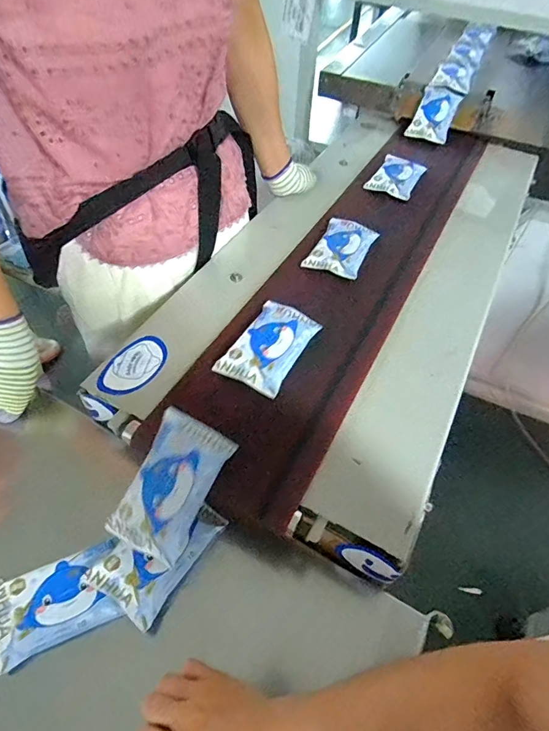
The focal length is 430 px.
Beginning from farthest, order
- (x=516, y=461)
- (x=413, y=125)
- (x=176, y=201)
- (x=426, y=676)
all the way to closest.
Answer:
(x=516, y=461) > (x=413, y=125) > (x=176, y=201) > (x=426, y=676)

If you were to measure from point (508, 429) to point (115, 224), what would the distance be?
1410mm

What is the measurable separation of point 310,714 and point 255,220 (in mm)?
693

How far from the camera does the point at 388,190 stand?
81.8 centimetres

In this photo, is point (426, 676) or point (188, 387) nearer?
point (426, 676)

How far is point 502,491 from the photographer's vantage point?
137.1 centimetres

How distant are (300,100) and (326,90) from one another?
96mm

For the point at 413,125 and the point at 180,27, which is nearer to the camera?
the point at 180,27

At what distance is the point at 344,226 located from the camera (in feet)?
2.42

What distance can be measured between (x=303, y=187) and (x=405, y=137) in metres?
0.37

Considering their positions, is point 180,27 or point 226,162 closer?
point 180,27

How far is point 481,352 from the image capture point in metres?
1.49

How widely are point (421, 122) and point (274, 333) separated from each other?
727mm

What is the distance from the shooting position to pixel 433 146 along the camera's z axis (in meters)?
0.97

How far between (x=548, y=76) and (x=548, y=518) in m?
1.23

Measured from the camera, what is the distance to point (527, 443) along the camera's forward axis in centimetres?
145.2

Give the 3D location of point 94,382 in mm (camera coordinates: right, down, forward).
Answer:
(-221, 21, 524)

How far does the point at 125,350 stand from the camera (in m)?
0.56

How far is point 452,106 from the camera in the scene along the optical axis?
98.8cm

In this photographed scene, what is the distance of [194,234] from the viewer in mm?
622

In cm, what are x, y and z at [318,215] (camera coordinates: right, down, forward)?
(7.9, -26.9, 77.4)

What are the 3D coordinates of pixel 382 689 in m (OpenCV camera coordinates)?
(0.094, 0.283, 0.370)

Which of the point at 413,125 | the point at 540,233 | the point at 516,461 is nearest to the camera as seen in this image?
the point at 413,125
